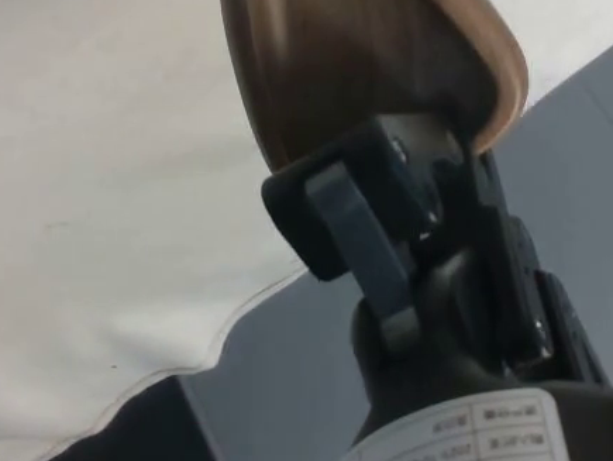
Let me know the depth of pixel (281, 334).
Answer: 107.6 centimeters
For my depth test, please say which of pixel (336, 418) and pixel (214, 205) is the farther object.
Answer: pixel (336, 418)
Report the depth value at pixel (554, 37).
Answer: 52.8 centimeters
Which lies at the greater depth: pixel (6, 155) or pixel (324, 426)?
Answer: pixel (324, 426)
